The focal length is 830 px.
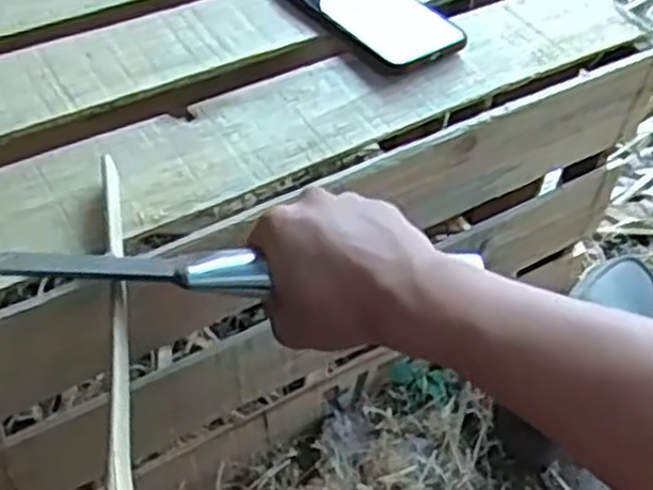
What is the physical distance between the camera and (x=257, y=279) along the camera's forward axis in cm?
45.6

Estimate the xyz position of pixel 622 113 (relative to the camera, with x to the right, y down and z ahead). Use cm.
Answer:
(25.0, -11.1, 69.3)

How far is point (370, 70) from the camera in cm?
61.0

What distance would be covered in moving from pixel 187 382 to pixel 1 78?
25.4 cm

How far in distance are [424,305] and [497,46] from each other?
319 millimetres

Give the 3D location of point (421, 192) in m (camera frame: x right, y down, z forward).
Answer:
(0.070, -0.038, 0.602)

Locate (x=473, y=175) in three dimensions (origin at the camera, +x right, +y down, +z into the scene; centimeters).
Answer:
(11.3, -5.3, 63.4)

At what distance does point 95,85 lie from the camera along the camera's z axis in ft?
1.923

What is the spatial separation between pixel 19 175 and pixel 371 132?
0.233 meters

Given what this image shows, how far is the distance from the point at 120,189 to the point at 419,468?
1.285 ft

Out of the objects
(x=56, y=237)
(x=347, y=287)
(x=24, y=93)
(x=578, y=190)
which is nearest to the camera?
(x=347, y=287)

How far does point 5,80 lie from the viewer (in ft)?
1.925

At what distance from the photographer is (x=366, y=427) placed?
30.47 inches

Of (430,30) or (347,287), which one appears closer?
(347,287)

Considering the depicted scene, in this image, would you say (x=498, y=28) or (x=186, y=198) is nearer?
(x=186, y=198)

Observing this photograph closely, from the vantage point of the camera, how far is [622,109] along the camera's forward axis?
2.256 feet

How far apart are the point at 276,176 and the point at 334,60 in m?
0.126

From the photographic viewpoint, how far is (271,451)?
74.7 centimetres

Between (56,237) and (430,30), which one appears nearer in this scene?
(56,237)

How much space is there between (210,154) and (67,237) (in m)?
0.110

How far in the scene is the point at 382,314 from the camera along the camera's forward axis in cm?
41.6

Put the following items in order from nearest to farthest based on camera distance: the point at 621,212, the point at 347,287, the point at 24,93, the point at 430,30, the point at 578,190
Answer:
1. the point at 347,287
2. the point at 24,93
3. the point at 430,30
4. the point at 578,190
5. the point at 621,212

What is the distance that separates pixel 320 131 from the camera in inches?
22.46
